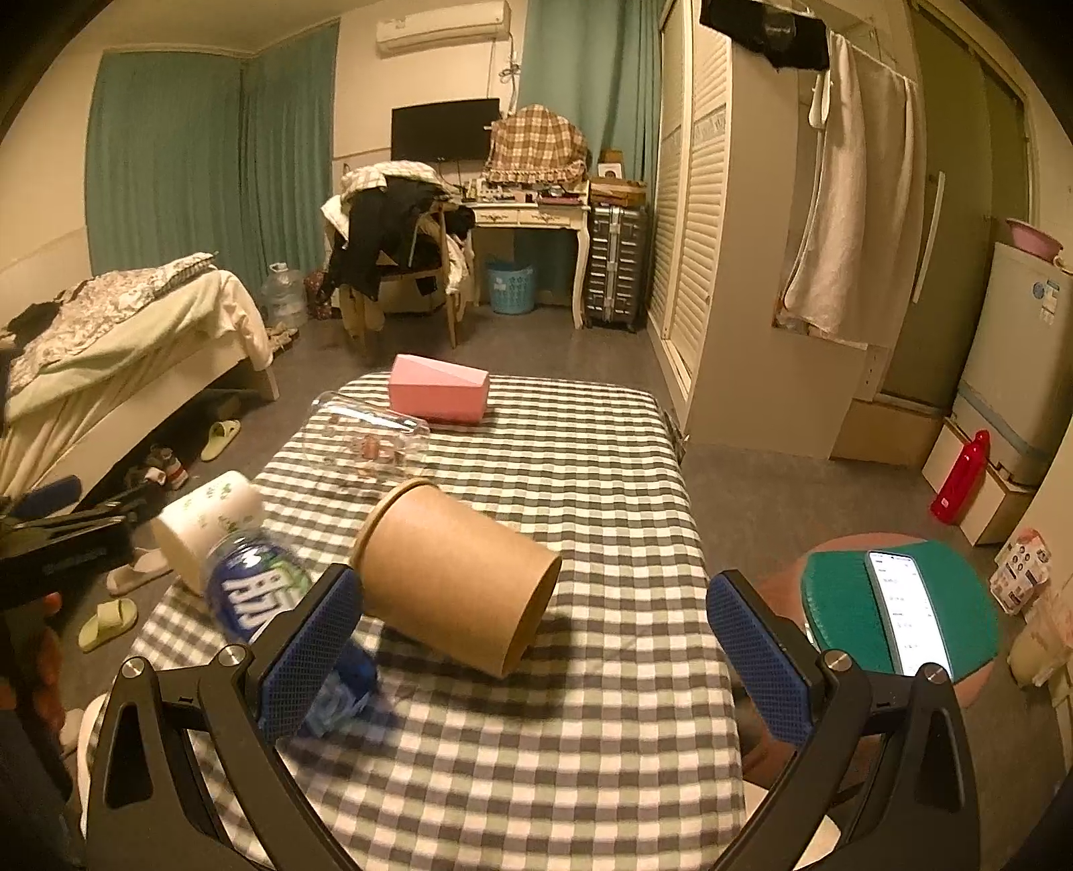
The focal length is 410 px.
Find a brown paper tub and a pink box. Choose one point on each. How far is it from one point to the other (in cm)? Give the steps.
Brown paper tub: at (463, 585), depth ≈ 17.4 cm
Pink box: at (426, 388), depth ≈ 39.1 cm
Gap in the image plane ≈ 14.1 cm
Depth gap = 39.1 − 17.4 = 21.7 cm
Straight-line distance = √(gap in the image plane² + depth gap²) = √(14.1² + 21.7²) = 25.9 cm
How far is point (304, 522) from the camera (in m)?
0.290
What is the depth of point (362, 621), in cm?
22.3
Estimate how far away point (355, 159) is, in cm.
218.5
